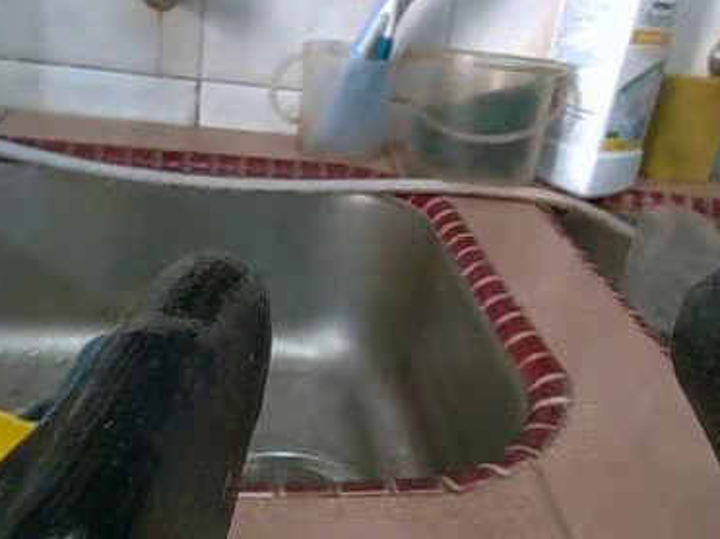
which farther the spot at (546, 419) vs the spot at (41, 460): spot at (546, 419)
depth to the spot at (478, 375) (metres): 0.414
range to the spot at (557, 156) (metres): 0.586
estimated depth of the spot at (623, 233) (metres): 0.568
